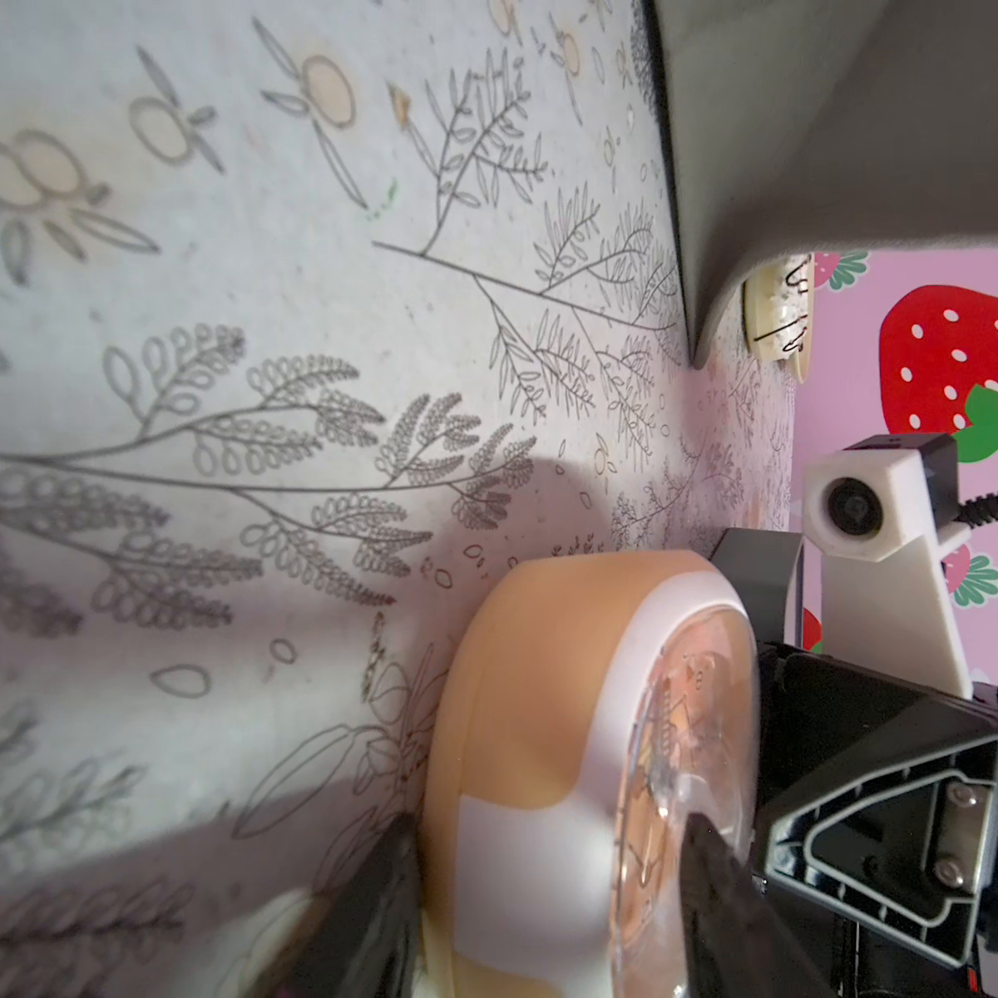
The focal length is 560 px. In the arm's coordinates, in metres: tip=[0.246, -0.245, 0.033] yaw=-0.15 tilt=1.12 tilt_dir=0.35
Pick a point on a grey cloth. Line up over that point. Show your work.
Grey cloth: pixel (871, 122)
Spot straight below the gripper: (441, 797)
Gap right in the picture ≈ 0.133 m
Gap up in the picture ≈ 0.171 m
Picture right, in the arm's axes = (cos(yaw), sin(yaw)) = (cos(-0.15), sin(-0.15)) = (0.989, -0.149)
Picture up, in the arm's axes = (-sin(yaw), cos(yaw)) = (0.149, 0.989)
Move = gap right × picture right + gap up × picture up = 0.133 × (0.989, -0.149) + 0.171 × (0.149, 0.989) = (0.157, 0.149) m
Goal = tip + move = (0.246, -0.245) + (0.157, 0.149) = (0.403, -0.096) m
Length of the move = √(0.157² + 0.149²) = 0.216 m
Lined up before moving (within 0.02 m)? 0.216 ≥ 0.02, so no
